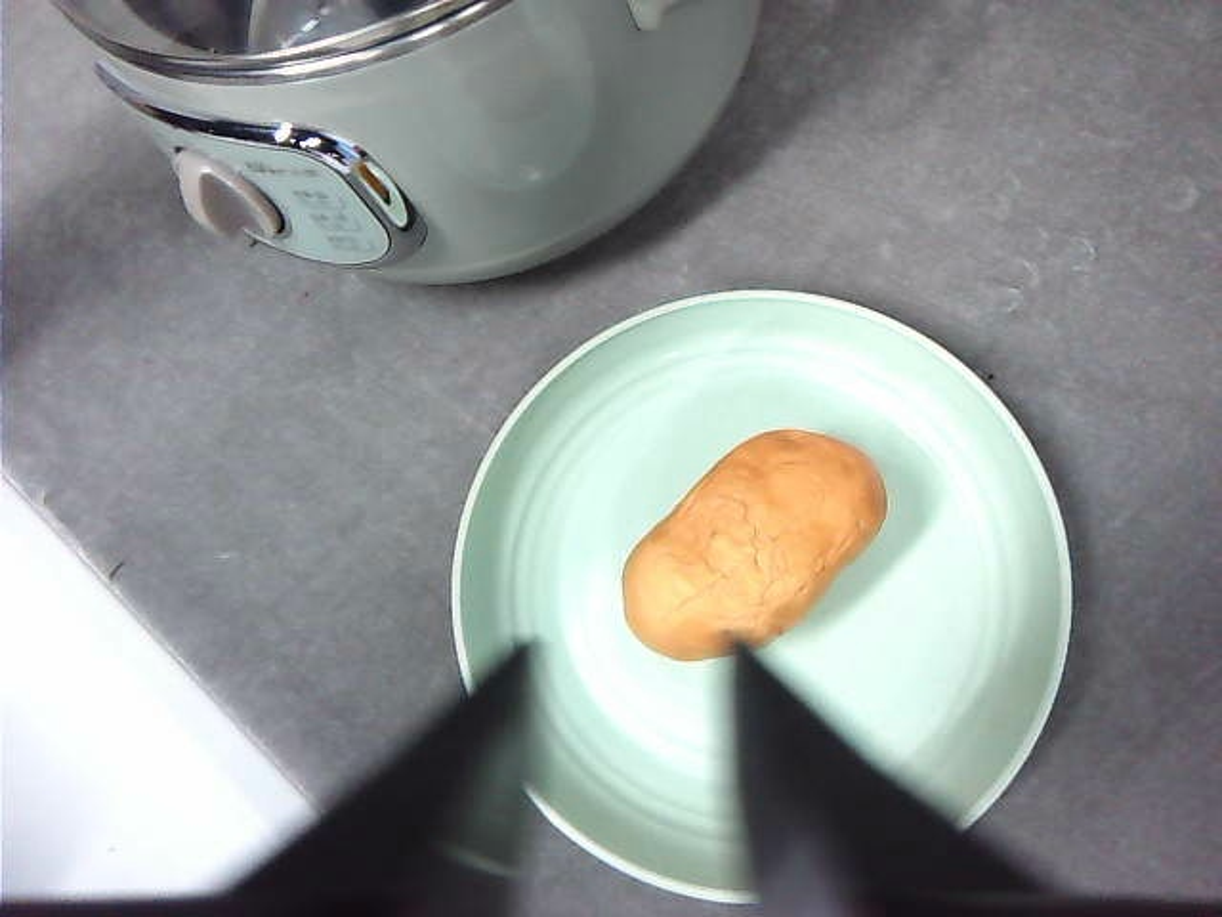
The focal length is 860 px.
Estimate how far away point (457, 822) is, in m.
0.077
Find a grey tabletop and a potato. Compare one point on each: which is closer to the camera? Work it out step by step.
Grey tabletop: pixel (289, 440), depth: about 36.6 cm
Potato: pixel (758, 541), depth: about 25.3 cm
Depths: 25.3 < 36.6
Answer: potato
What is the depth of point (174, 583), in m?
0.356
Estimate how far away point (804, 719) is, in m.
0.092
